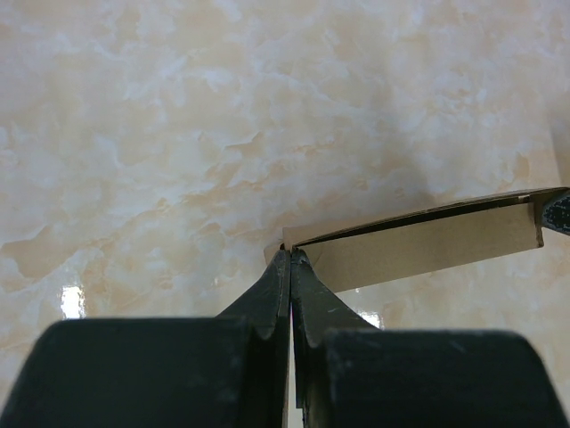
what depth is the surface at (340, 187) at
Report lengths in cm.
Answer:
24.8
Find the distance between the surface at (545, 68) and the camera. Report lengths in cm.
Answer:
29.1
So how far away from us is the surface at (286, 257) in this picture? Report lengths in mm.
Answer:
135
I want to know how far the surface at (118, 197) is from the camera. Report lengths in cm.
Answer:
22.4
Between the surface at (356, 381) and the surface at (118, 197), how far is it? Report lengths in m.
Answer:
0.228
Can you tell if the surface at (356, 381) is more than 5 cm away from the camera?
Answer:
no
